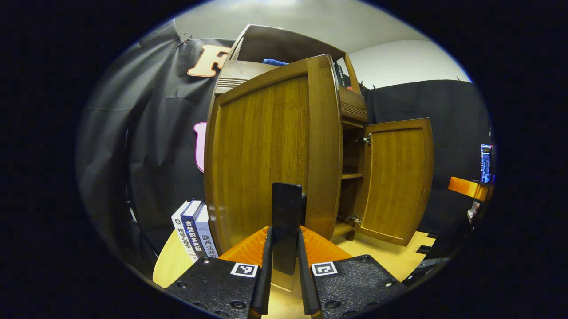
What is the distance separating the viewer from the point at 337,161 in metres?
0.127

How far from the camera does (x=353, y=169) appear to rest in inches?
20.72

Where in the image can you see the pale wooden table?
[166, 266]

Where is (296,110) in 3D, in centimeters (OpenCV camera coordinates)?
(1.6, -6.9, 15.5)

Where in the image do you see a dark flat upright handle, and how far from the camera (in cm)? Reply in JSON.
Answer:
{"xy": [286, 221], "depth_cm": 11.9}

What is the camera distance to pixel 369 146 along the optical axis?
45.0 centimetres

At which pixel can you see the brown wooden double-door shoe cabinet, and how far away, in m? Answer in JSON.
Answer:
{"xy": [346, 110], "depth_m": 0.362}

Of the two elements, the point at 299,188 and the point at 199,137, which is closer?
the point at 299,188

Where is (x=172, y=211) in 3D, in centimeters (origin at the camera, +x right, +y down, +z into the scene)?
(-49.1, 24.6, 45.5)

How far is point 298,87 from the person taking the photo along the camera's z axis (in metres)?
0.151

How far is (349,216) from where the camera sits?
512 mm

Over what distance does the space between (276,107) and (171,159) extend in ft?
1.809

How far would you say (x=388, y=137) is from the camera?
38.7cm

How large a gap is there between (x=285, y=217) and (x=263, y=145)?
0.348ft

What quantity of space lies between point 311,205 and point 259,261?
3.48 inches

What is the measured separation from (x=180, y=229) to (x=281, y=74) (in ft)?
1.463

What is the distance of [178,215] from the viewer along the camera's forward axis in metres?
0.263

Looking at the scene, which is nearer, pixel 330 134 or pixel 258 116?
pixel 330 134

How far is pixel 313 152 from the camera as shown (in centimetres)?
14.3

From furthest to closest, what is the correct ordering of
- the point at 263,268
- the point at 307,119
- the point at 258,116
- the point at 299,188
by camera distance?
1. the point at 258,116
2. the point at 307,119
3. the point at 299,188
4. the point at 263,268
